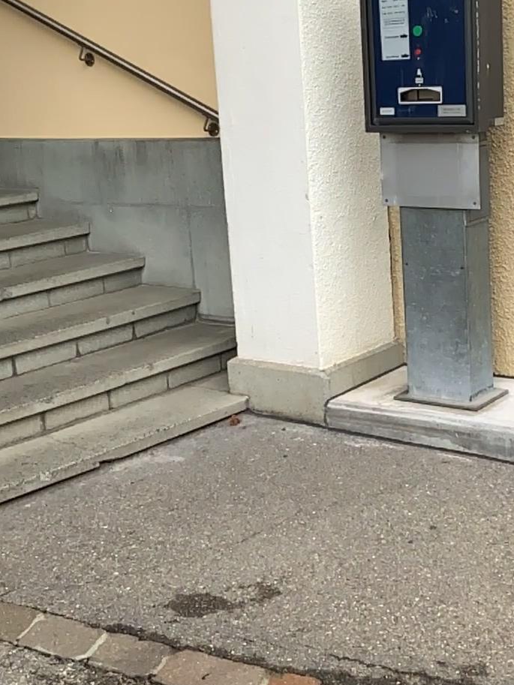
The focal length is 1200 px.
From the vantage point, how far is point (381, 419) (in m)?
4.40

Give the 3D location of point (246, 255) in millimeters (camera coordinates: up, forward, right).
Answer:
(327, 4513, -39)

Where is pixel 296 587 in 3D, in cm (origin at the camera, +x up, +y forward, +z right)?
(-66, 325, 11)

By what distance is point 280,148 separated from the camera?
4.33 meters

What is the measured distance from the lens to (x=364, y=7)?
4.16 meters

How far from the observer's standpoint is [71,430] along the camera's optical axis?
4304 mm

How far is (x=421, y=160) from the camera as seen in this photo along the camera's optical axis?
4.07m

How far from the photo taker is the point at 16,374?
459cm

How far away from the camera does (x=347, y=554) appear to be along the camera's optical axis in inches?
135

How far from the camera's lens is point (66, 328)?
16.2 ft

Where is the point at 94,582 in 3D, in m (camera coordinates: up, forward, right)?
(-0.66, 3.37, -0.44)

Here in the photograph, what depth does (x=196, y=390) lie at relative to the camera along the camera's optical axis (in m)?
4.70
